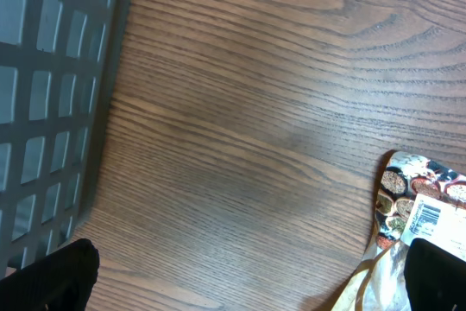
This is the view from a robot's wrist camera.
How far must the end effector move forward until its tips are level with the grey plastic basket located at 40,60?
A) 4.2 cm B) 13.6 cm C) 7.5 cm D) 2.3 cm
C) 7.5 cm
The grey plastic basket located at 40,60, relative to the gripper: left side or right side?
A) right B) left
B) left
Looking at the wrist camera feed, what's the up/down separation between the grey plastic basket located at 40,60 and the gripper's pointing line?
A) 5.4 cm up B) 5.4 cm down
A) 5.4 cm up
